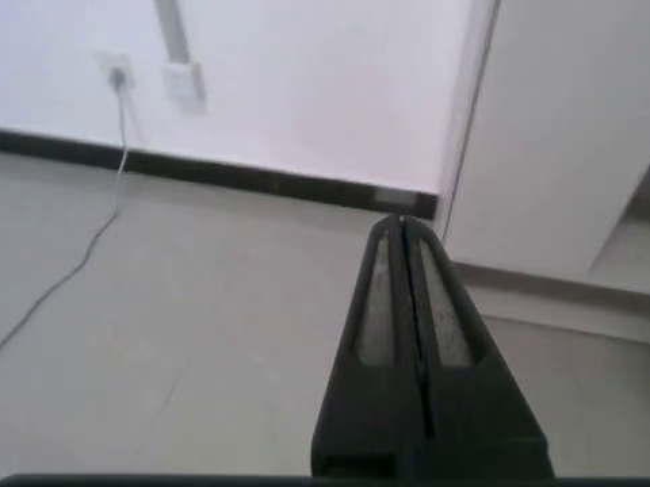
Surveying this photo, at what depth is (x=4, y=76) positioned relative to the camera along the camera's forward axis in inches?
36.08

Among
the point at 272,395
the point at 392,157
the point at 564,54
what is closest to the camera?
the point at 564,54

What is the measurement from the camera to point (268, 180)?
92.6cm

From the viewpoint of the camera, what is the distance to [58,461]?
600 mm

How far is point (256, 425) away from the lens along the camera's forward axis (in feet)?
1.998

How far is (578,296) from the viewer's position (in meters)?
0.714

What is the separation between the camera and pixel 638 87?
426mm

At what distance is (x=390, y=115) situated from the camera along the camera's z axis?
76.9cm

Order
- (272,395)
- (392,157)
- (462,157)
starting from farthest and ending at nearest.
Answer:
(392,157) → (272,395) → (462,157)

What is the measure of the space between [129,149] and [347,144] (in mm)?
465

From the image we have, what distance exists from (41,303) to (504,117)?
76.6 cm

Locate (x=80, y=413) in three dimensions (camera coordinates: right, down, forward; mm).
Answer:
(-336, 235, 641)

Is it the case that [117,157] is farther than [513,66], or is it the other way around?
[117,157]

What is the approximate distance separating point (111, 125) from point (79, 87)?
0.084m

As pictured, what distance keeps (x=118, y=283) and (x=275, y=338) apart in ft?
0.993

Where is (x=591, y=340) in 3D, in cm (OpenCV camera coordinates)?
(42.9, 15.6, 67.8)

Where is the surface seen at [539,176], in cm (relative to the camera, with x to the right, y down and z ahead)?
(26.1, -8.2, 52.0)

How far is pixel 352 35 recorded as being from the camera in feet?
2.284

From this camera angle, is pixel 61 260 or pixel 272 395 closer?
pixel 272 395

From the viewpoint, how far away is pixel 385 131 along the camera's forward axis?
0.795 meters

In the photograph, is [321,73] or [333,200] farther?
[333,200]

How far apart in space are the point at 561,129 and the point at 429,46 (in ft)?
0.939

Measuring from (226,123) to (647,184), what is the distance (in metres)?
0.770
